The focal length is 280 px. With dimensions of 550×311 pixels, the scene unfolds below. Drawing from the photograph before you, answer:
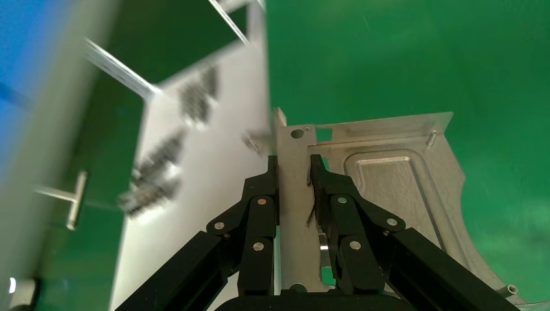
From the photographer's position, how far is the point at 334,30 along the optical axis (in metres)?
0.376

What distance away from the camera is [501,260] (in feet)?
0.734

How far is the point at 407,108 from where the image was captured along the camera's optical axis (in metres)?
0.296

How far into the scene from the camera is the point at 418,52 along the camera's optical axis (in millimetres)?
312

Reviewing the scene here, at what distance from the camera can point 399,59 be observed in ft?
1.047

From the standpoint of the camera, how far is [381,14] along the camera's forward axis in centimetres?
35.0

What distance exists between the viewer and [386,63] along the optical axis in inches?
12.78

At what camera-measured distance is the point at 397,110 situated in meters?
0.300

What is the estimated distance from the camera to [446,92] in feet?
0.932

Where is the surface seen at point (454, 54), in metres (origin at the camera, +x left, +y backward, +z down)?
(-0.187, -0.293, -0.109)
